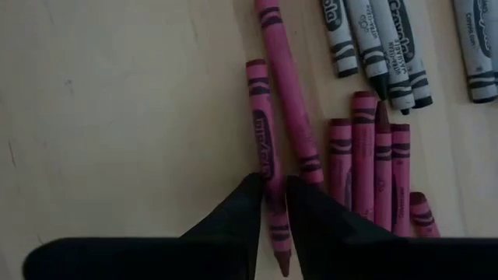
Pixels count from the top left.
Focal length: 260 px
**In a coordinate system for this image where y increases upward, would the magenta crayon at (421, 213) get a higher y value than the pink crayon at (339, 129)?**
No

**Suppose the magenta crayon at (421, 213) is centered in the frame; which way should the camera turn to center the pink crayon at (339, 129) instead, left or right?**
Left

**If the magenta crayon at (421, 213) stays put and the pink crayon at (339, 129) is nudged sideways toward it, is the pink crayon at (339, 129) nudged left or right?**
Right

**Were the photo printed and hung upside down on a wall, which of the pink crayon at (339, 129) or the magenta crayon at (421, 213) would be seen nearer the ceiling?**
The magenta crayon

